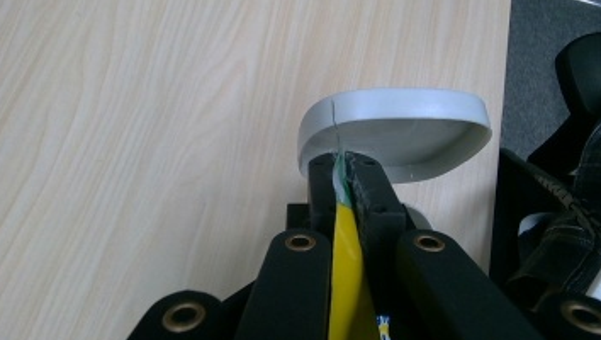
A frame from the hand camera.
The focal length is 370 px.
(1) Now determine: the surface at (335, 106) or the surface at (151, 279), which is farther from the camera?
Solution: the surface at (151, 279)
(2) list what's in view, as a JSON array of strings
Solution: ["black gripper", "yellow packet-like item", "shallow pale grey dish or lid", "light wood-grain tabletop", "grey carpet", "black items at the right edge"]
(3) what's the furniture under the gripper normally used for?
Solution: working at or putting things on
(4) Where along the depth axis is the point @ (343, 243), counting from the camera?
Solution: 8.6 centimetres
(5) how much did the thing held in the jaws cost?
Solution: can't tell from the photo
